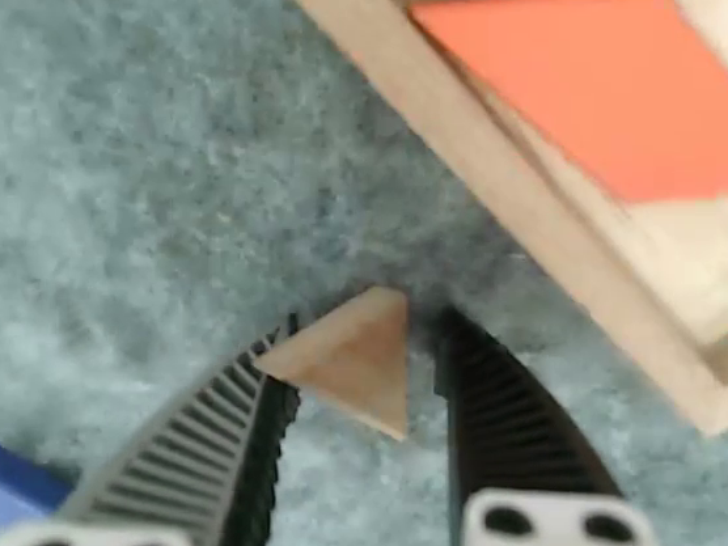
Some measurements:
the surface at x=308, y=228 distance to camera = 11 cm
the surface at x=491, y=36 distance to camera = 9 cm
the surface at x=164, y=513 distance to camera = 8 cm
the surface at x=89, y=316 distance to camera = 12 cm
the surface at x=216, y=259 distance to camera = 11 cm
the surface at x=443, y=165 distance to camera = 11 cm
